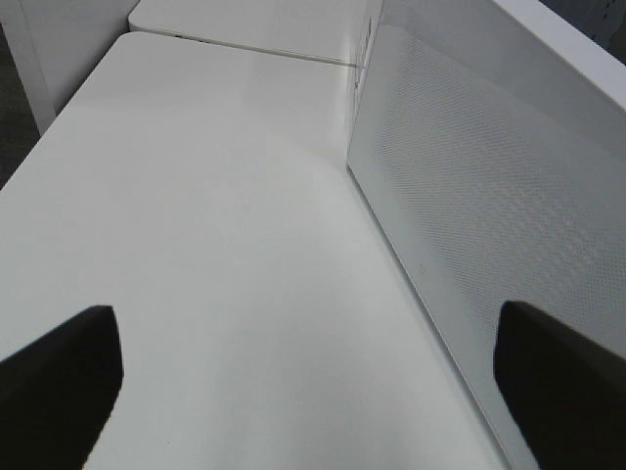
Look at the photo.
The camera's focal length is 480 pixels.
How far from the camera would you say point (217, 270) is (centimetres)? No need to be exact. About 43 cm.
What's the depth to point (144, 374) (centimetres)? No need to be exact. About 36 cm.
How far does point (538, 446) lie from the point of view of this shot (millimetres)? About 104 mm.
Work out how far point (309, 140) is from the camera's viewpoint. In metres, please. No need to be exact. About 0.56 m.
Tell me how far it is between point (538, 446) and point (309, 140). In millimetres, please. About 478 mm.
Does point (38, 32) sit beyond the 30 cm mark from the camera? Yep.
